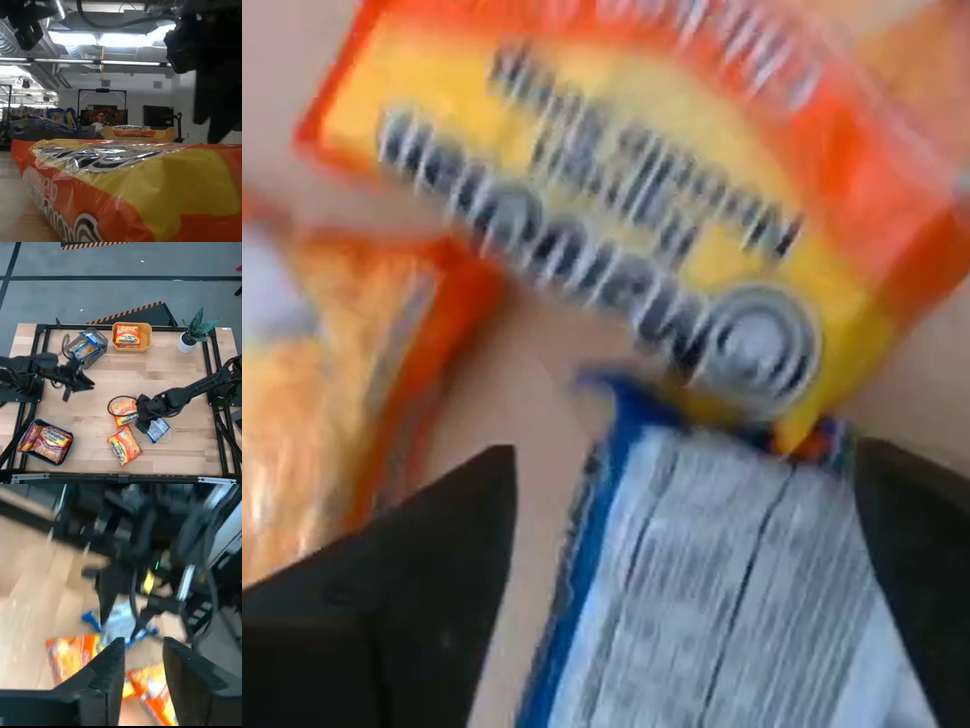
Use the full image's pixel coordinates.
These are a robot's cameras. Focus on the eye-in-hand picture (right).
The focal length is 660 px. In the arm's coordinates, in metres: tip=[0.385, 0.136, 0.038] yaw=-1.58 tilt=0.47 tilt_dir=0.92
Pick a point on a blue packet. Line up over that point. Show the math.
Blue packet: pixel (720, 577)
Spot straight below the gripper: (709, 460)
Error right in the picture ~ 0.003 m
Error up in the picture ~ -0.021 m
Picture right, in the arm's axes = (cos(yaw), sin(yaw)) = (cos(-1.58), sin(-1.58)) = (-0.009, -1.000)
Picture up, in the arm's axes = (-sin(yaw), cos(yaw)) = (1.000, -0.009)
Move = error right * picture right + error up * picture up = 0.003 * (-0.009, -1.000) + (-0.021) * (1.000, -0.009) = (-0.021, -0.003) m
New position = tip + move = (0.385, 0.136) + (-0.021, -0.003) = (0.364, 0.133) m
Length of the move = sqrt((-0.021)**2 + (-0.003)**2) = 0.021 m
Lined up already (within 0.02 m)? 0.021 >= 0.02, so no
